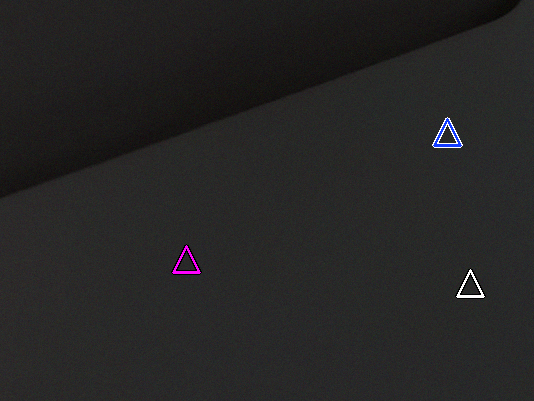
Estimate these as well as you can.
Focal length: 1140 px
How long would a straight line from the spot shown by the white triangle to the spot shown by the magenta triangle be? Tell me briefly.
roughly 0.100 meters

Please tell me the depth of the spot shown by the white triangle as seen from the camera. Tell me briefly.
That's 0.396 meters.

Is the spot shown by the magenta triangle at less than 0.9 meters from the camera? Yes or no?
yes

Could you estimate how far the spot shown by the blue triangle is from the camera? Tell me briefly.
Maybe 0.445 meters.

